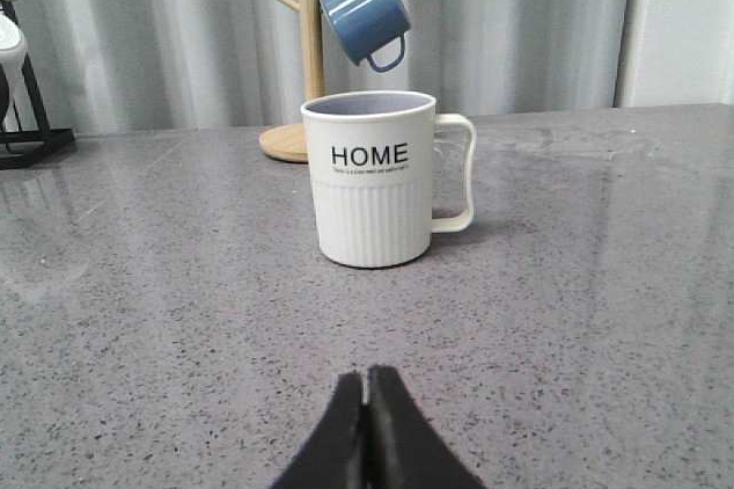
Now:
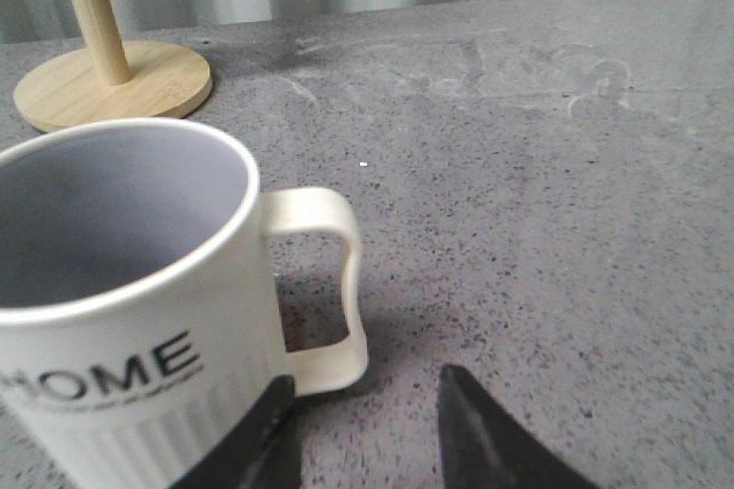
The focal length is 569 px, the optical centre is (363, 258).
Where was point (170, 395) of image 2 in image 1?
[394, 175]
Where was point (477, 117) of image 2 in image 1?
[547, 158]
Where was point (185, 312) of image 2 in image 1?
[407, 133]
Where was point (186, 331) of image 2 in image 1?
[406, 143]
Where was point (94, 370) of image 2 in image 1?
[372, 149]
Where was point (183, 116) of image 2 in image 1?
hidden
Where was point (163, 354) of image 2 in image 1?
[397, 149]
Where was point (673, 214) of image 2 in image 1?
[668, 195]
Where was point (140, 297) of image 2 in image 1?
[396, 118]
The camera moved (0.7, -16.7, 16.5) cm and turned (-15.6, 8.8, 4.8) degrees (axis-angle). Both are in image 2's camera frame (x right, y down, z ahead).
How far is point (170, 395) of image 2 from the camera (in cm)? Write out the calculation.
Same point in image 1: (394, 175)
Lens distortion: small
Without the rotation = (394, 175) rotated by (15.6, -8.8, -4.8) degrees = (290, 6)
Parallax in y = 6 - 395 = -389 px
Pixels from centre = 6 - 258 = -252 px
Depth = (focal length × move down - pixels from centre × move ahead) / parallax = (569 × (-16.7) - (-252) × 16.5) / (-389) = (-9502.3 - (-4158)) / (-389) = -5344.3 / (-389) = 13.7 cm
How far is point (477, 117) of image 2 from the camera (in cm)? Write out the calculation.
Same point in image 1: (547, 158)
Lens distortion: small
Without the rotation = (547, 158) rotated by (15.6, -8.8, -4.8) degrees = (450, -20)
Parallax in y = -20 - 117 = -137 px
Pixels from centre = -20 - 258 = -278 px
Depth = (focal length × move down - pixels from centre × move ahead) / parallax = (569 × (-16.7) - (-278) × 16.5) / (-137) = (-9502.3 - (-4587)) / (-137) = -4915.3 / (-137) = 35.9 cm
